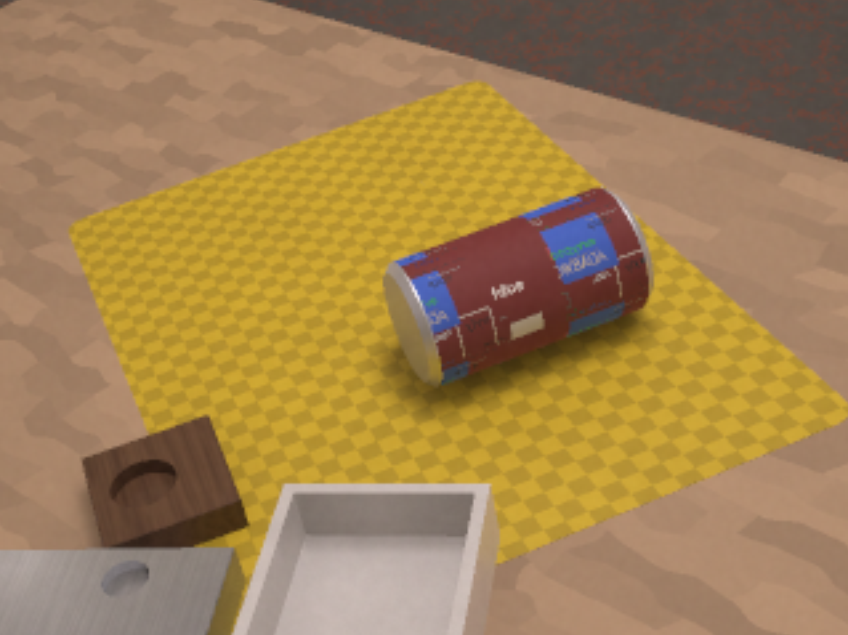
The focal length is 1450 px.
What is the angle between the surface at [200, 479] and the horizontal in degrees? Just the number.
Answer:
0
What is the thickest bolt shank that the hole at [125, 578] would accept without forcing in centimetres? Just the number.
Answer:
2.2
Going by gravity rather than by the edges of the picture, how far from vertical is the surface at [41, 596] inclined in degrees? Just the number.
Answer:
90
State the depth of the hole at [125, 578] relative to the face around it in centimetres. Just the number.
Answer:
0.6
